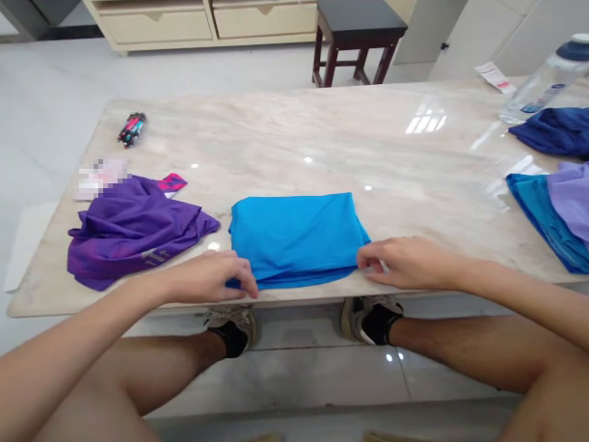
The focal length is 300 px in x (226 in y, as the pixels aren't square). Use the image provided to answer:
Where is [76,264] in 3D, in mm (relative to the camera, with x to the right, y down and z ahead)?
(-357, 92, 483)

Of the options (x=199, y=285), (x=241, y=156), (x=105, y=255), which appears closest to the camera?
(x=199, y=285)

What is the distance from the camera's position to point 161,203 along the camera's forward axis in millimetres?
534

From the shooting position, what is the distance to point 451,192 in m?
0.61

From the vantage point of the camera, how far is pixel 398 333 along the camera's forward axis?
0.65m

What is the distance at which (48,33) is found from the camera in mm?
1993

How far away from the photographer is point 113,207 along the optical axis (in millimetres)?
529

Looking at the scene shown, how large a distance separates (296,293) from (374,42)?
120.9 cm

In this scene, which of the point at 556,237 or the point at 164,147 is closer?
the point at 556,237

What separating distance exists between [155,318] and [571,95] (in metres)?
1.41

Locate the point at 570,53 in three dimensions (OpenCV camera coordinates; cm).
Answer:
(49.4, -40.2, 52.6)

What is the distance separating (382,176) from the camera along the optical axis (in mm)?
619

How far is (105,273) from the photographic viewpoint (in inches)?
18.50

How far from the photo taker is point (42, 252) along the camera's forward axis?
52.2 cm

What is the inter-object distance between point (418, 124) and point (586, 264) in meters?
0.47

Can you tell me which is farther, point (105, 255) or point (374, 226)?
point (374, 226)

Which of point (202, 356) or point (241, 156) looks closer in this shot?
point (202, 356)

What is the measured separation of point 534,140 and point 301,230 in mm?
606

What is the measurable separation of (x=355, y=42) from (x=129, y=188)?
3.543 ft

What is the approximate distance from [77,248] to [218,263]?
0.27m

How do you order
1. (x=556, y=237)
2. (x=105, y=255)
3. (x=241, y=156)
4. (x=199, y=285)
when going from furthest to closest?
(x=241, y=156)
(x=556, y=237)
(x=105, y=255)
(x=199, y=285)

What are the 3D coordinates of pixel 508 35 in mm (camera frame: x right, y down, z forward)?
(622, -720, 835)

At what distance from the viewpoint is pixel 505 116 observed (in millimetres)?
731
